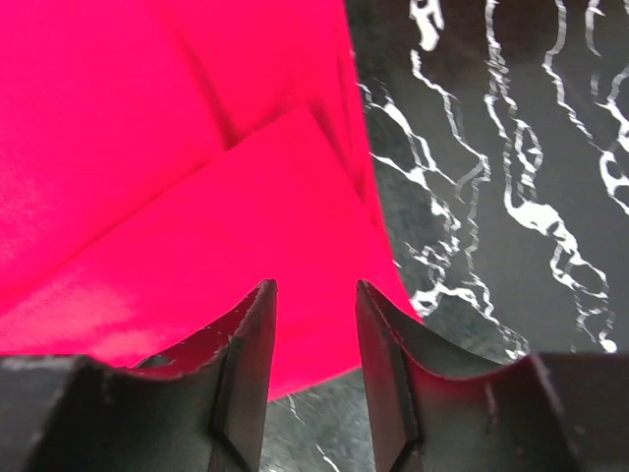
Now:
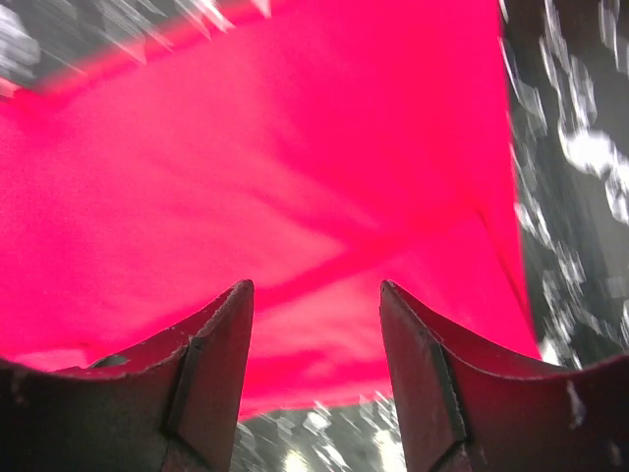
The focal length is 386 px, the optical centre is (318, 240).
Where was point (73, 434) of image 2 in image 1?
on the gripper
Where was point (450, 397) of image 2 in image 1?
on the gripper
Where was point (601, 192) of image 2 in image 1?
[547, 265]
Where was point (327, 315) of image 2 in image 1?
hidden
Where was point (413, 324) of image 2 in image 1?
on the gripper
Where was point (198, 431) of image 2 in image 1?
on the gripper
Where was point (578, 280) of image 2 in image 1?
hidden
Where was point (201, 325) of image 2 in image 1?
on the gripper
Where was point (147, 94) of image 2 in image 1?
out of view
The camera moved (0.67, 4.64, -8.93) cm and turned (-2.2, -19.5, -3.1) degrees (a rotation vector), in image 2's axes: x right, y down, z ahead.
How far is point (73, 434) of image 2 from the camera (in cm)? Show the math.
Match in image 1: it moves with the camera, so can't triangulate
Depth by eye: about 4.8 cm
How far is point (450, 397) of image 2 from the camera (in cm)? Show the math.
Match in image 1: it moves with the camera, so can't triangulate
Depth by eye: about 7.2 cm
